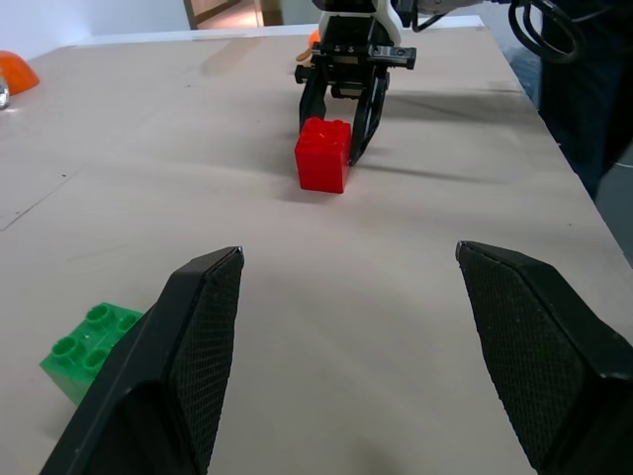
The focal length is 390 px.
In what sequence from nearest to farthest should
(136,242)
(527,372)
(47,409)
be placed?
(527,372)
(47,409)
(136,242)

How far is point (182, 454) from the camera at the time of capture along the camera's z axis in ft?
0.210

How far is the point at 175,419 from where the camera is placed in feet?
0.198

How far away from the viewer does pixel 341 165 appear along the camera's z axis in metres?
0.252

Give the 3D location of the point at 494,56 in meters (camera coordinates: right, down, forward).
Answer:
(0.249, -0.253, 0.540)

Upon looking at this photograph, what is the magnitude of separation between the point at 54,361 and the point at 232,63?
0.504 meters

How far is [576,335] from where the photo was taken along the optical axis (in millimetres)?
60

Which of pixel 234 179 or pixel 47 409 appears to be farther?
pixel 234 179

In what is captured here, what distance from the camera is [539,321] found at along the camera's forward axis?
0.217ft

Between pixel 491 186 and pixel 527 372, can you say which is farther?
pixel 491 186

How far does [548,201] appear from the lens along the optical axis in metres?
0.243

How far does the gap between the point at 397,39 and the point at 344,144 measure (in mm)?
115

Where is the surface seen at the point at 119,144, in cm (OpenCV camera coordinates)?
(-18.9, -8.9, 37.4)

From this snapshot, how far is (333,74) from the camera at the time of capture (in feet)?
1.000

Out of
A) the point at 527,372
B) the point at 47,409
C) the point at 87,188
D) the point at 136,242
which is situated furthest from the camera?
the point at 87,188

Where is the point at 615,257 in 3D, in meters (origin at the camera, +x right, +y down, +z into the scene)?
(0.157, 0.011, 0.201)

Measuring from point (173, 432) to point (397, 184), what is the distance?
0.233m

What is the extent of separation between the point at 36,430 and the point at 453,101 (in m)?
0.391

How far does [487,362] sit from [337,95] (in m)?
0.279

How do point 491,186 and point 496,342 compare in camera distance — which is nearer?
point 496,342

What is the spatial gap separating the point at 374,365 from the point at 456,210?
4.87 inches

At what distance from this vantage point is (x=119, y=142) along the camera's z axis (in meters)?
0.378

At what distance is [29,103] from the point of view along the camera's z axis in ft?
1.704
